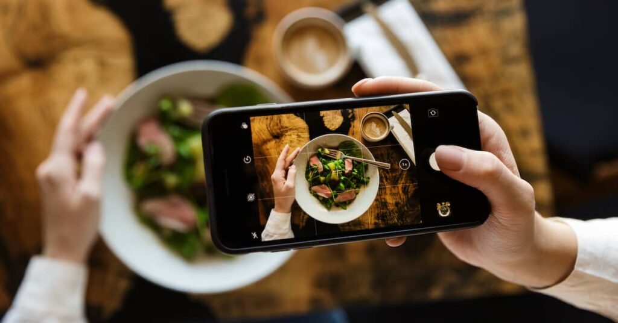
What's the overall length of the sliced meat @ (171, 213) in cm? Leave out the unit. 6.3
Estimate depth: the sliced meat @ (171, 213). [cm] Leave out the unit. 63.0
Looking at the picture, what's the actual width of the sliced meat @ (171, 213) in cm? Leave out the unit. 3.7
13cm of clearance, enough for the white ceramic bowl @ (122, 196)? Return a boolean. False
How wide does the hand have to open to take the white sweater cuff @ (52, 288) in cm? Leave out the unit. 7.2
